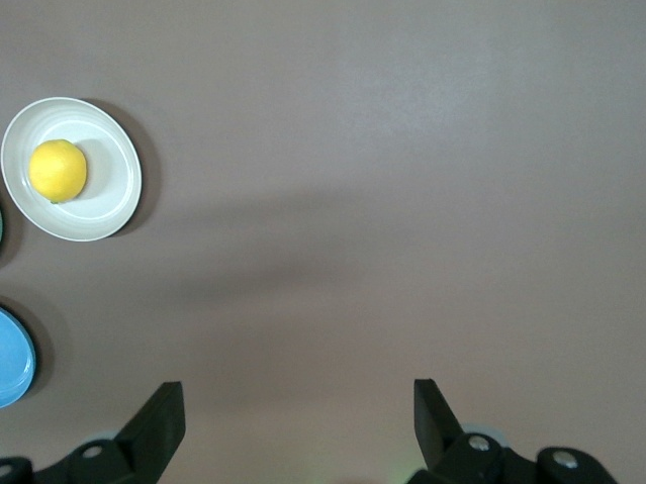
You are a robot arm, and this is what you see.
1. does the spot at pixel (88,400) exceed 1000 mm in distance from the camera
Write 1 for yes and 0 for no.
0
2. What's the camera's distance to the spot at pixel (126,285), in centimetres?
Approximately 60.2 cm.
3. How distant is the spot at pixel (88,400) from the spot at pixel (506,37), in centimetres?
Approximately 83.7 cm.
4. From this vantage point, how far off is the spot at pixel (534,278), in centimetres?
Approximately 56.3 cm.
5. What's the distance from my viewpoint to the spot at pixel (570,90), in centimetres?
Approximately 50.3 cm.
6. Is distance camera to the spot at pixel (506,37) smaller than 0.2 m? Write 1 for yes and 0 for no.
0
